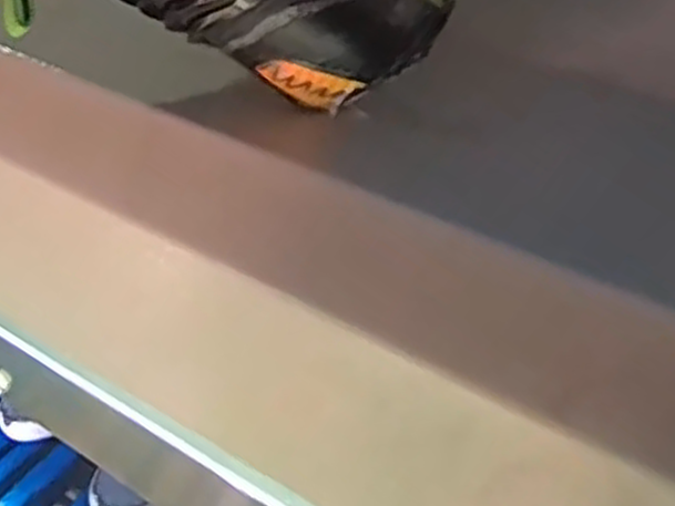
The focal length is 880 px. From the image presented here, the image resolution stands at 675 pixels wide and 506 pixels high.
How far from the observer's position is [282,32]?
186mm

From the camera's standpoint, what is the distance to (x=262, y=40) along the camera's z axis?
0.620ft

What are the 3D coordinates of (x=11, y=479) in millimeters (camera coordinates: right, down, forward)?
(-365, 257, 972)

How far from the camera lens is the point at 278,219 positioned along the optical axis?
0.663 ft

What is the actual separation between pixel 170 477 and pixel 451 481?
79.8 centimetres

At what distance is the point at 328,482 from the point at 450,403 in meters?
0.039

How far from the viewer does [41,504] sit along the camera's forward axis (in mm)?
1102

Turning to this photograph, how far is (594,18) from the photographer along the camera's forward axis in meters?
0.253

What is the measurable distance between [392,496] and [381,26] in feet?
0.333

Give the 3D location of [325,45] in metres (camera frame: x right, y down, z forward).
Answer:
(-0.003, -0.044, 0.187)

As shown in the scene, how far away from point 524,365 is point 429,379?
19mm

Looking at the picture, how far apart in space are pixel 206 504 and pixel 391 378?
31.14 inches

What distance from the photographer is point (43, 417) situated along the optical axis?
0.961 m

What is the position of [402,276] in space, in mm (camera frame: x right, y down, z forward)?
(13, 4, 194)

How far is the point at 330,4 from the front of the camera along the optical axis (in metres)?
0.180

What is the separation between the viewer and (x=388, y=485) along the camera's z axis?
205mm

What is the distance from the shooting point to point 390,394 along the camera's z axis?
19.7 cm
